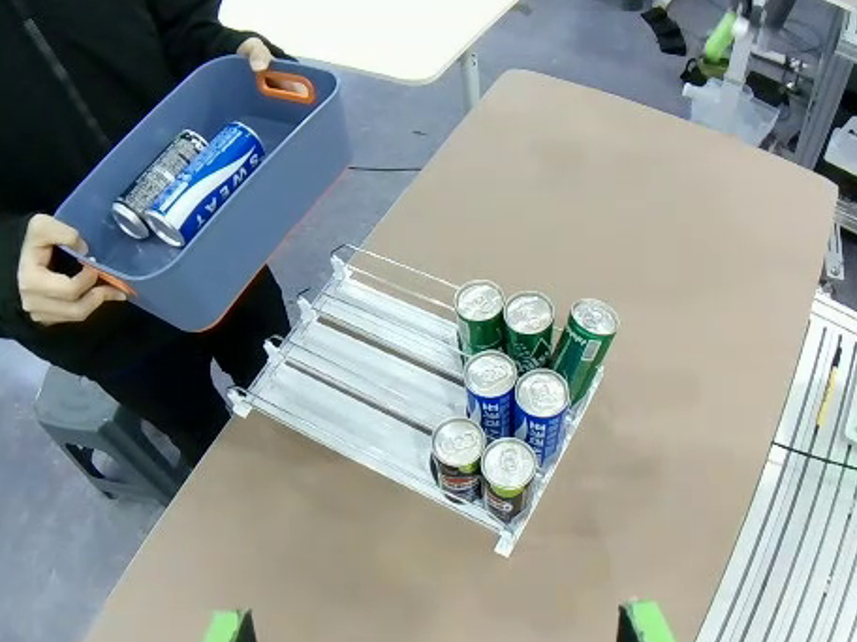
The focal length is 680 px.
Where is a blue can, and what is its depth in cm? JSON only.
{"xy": [542, 393], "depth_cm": 63.2}
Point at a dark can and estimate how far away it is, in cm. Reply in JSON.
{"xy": [592, 323], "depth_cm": 65.6}
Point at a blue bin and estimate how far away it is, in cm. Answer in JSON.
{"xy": [192, 282], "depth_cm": 53.9}
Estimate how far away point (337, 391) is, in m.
0.809
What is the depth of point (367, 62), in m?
1.124
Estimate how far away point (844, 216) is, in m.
1.833
